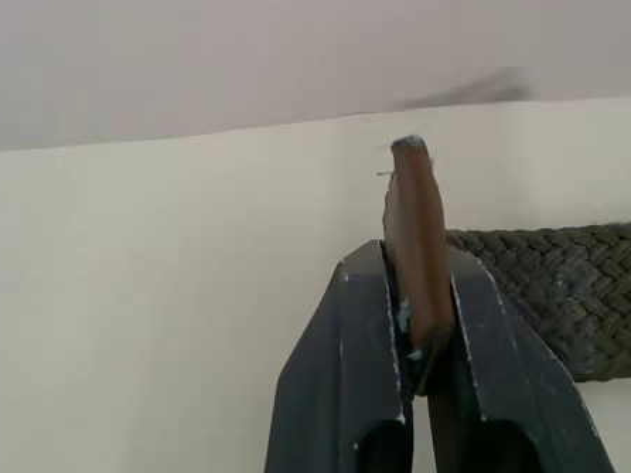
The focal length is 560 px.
Comparing the point at column 551, row 197 with the point at column 423, row 392, the nearer to the camera is the point at column 423, row 392.
In this image, the depth of the point at column 429, row 74 is roughly 17.2 cm.
From the viewpoint of this photo, the point at column 333, row 315 is 7.0 cm away.
The Euclidean distance from the point at column 429, row 74 to the point at column 423, row 392 measures 12.3 cm.
Going straight from the point at column 368, row 375 to the point at column 551, row 197 covers 8.9 cm.
